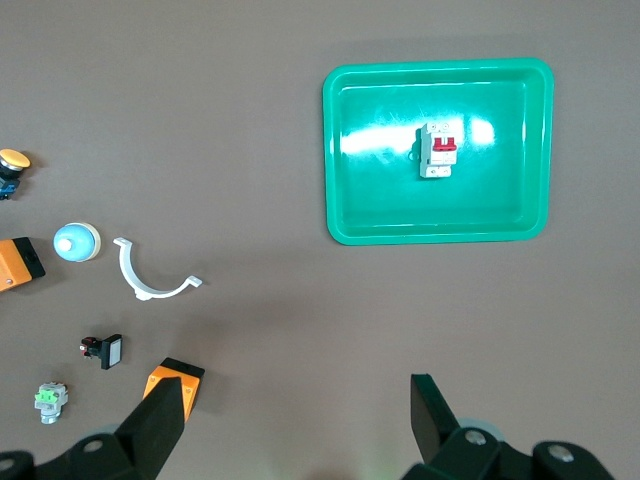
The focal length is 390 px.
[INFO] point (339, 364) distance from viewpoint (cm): 65.6
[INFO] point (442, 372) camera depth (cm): 65.3
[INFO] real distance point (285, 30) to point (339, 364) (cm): 53.9
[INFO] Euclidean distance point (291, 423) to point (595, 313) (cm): 54.3
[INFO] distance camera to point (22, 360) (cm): 67.5
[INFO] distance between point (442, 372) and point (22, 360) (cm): 73.2
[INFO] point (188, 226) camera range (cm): 62.9
